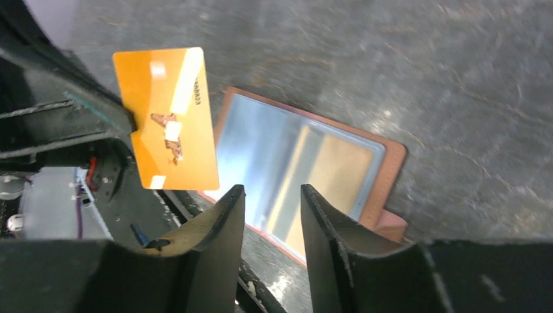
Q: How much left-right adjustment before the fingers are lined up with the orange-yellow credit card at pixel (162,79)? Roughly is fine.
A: It's 0.06 m left.
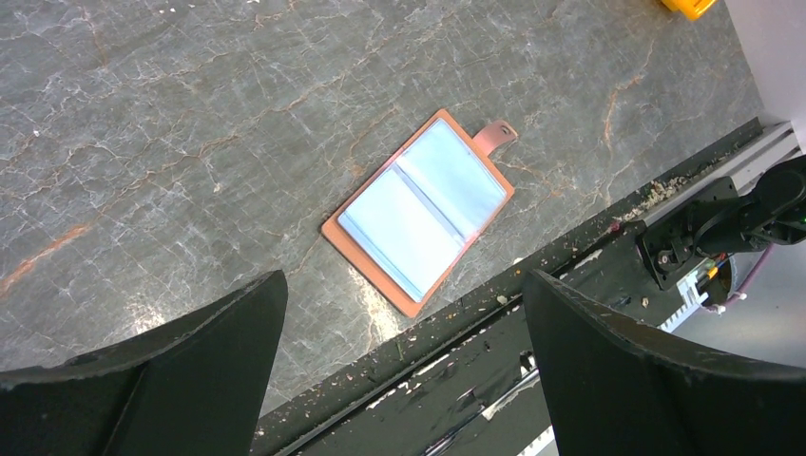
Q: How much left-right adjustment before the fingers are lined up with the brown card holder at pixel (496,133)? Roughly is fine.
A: It's 0.08 m right.
